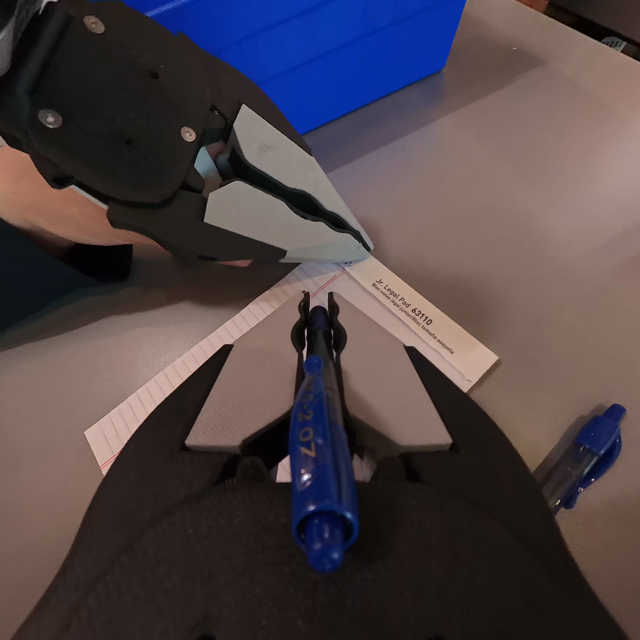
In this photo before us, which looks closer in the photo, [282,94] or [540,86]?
[282,94]

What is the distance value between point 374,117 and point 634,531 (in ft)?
1.023

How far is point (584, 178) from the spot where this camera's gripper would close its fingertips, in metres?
0.206

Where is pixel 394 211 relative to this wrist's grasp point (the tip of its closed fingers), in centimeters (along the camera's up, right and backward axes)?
(6.6, 5.5, -4.5)

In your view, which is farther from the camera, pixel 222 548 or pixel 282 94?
pixel 282 94

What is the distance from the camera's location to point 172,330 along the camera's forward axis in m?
0.184

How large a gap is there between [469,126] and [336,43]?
121mm

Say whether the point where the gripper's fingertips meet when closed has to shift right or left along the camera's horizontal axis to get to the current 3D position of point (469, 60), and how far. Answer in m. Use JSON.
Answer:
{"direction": "right", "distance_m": 0.141}

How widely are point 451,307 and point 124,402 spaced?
21.2 cm

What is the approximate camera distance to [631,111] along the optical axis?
204 mm

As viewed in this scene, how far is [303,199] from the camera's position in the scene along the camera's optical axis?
0.146m

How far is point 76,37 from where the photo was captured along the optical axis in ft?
0.306

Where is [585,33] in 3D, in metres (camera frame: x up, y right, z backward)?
(0.276, 0.256, -0.259)

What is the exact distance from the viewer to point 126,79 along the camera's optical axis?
100mm

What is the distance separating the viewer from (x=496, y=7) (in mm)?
280

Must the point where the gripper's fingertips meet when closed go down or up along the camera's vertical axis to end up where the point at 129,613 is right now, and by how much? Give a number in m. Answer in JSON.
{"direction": "down", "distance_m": 0.056}

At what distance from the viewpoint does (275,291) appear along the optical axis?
0.184 m

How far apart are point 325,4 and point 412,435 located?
0.251 metres

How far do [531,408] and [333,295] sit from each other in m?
0.118

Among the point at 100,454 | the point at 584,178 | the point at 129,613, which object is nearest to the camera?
the point at 129,613

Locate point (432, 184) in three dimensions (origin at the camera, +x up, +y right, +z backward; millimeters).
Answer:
(103, 85, -203)

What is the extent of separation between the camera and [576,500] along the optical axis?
0.119 metres

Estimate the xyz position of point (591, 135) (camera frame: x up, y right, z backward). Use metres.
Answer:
(0.138, 0.203, -0.200)

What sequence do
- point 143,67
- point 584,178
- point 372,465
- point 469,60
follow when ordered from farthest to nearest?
point 469,60 > point 584,178 > point 143,67 > point 372,465

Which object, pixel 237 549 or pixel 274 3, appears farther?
pixel 274 3

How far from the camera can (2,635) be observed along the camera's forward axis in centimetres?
13.1

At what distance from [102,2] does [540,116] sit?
28.5 centimetres
